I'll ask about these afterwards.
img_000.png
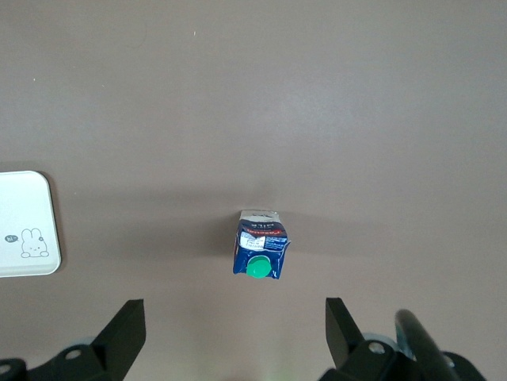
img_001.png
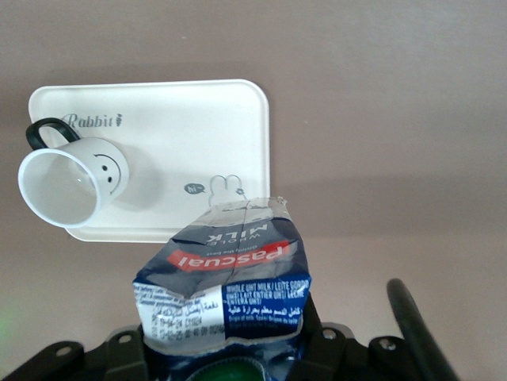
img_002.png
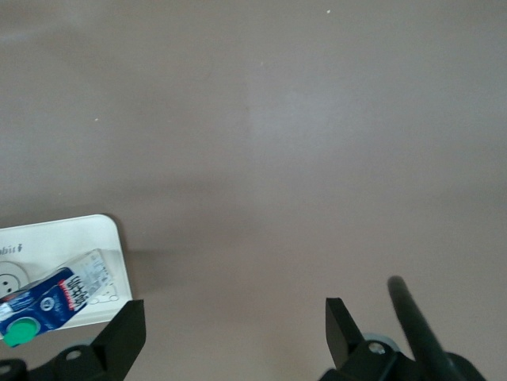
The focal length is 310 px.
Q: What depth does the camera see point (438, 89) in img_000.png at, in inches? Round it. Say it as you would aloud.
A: Twenty-three inches.
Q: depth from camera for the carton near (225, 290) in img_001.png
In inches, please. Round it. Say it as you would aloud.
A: Four inches.
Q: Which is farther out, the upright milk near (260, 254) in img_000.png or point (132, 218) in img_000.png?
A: Point (132, 218) in img_000.png.
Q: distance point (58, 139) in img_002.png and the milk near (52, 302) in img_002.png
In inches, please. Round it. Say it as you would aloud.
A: Twelve inches.
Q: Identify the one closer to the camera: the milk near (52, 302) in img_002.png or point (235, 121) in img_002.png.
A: The milk near (52, 302) in img_002.png.
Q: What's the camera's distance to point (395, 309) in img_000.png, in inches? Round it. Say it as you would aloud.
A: Twenty-six inches.
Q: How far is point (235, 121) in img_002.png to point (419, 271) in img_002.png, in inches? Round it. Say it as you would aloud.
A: Twenty inches.
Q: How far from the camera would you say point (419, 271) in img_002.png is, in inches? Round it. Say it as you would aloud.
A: Twenty-six inches.
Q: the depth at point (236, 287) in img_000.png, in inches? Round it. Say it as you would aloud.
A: Twenty-six inches.
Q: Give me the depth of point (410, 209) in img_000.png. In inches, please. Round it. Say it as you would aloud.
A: Twenty-four inches.
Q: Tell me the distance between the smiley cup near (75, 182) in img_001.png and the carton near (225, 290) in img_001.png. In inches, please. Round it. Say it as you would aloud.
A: Fifteen inches.
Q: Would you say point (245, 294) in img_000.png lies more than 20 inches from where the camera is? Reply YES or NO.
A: YES.
